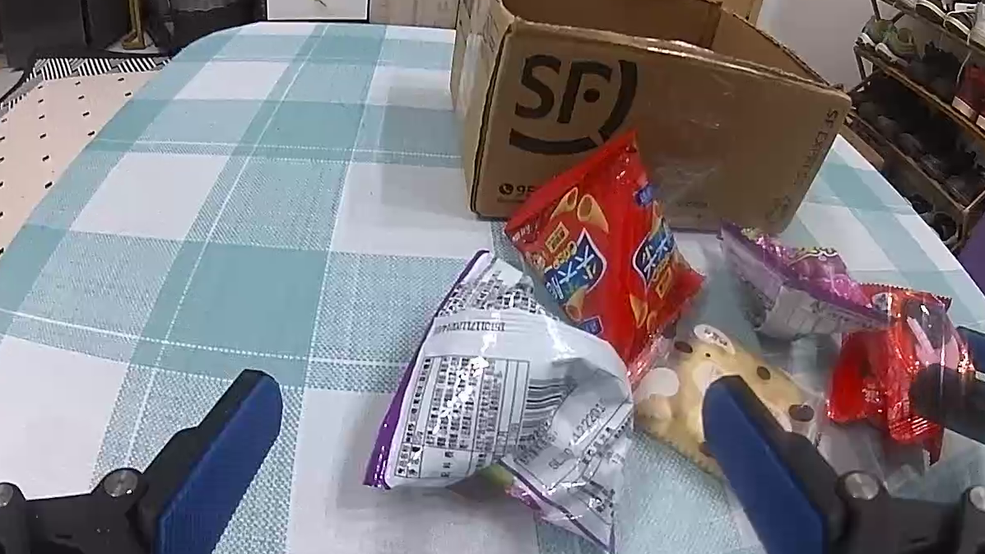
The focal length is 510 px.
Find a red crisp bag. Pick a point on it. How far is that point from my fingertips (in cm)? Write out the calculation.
Where the fingertips would meet: pixel (492, 362), depth ~ 13.1 cm
Red crisp bag: pixel (606, 253), depth ~ 21.7 cm
Forward = object depth - fingertip depth = 21.7 - 13.1 = 8.6 cm
Right of the fingertips ~ 4.9 cm
Down from the fingertips ~ -2.5 cm
Straight-line distance = sqrt(forward**2 + right**2 + down**2) = sqrt(8.6**2 + 4.9**2 + (-2.5)**2) = 10.2 cm
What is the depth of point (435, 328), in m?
0.166
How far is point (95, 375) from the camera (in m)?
0.159
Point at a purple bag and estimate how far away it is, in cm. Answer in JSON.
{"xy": [787, 278], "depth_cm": 20.0}
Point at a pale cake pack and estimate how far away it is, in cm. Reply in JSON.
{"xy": [687, 400], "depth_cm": 18.0}
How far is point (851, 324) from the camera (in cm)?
19.4
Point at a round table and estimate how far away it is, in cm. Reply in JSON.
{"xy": [176, 222], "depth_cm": 24.2}
